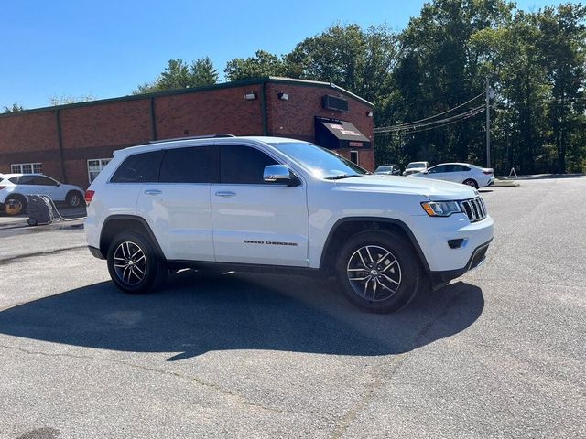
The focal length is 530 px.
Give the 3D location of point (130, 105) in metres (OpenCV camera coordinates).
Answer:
(-7.46, -5.23, 24.27)

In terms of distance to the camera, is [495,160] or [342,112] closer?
[342,112]

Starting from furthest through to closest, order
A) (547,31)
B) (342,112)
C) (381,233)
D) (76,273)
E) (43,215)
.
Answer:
(547,31) → (342,112) → (43,215) → (76,273) → (381,233)

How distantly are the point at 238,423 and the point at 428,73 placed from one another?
59796 mm

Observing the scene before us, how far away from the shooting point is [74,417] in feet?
11.4

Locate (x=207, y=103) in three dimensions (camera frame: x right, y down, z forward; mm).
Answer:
(-3588, -4855, 22156)

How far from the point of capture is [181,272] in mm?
8148

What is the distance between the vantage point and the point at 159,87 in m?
76.1

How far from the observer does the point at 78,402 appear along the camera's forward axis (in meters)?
3.70

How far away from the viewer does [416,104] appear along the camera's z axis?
2349 inches

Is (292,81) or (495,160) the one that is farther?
(495,160)

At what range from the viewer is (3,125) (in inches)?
1134

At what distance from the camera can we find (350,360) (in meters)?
4.26

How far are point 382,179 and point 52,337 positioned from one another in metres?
3.74

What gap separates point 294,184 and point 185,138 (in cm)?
207

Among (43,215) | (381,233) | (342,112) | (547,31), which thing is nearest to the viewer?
(381,233)

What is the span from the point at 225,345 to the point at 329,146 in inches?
747

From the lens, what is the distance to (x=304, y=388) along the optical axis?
3.79 m

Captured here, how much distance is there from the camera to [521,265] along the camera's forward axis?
7.42 m

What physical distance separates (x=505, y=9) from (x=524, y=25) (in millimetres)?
5921

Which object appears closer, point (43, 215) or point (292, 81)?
point (43, 215)

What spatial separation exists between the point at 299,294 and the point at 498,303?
2235mm

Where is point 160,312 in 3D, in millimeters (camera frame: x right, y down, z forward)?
(-1479, 1039, 5910)
